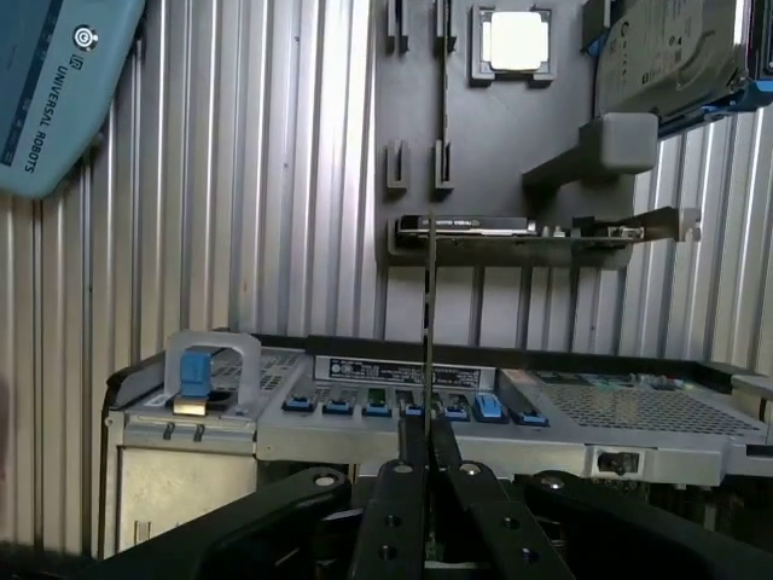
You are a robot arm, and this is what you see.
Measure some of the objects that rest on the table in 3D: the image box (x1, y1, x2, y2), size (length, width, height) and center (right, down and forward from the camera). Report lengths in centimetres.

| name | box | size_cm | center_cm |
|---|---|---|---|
| gray plastic holder | [523, 114, 658, 191] | [3.2, 3.0, 14.2] | [12.1, -7.8, 31.2] |

